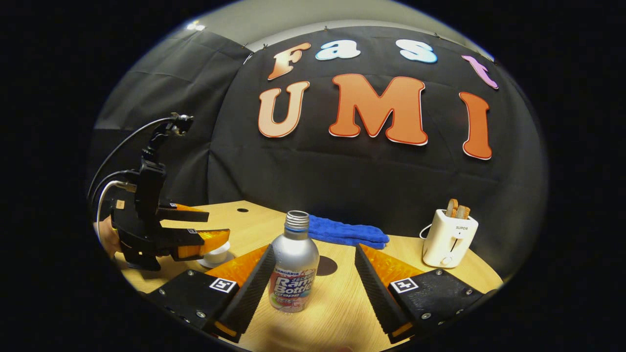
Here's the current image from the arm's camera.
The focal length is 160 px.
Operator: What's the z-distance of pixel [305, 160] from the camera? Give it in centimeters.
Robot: approximately 60.4cm
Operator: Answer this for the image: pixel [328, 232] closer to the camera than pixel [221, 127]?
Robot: yes
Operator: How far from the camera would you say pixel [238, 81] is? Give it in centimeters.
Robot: approximately 80.8cm
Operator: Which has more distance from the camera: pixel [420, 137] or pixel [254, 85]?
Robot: pixel [254, 85]
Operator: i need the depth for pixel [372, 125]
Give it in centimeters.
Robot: approximately 48.0cm
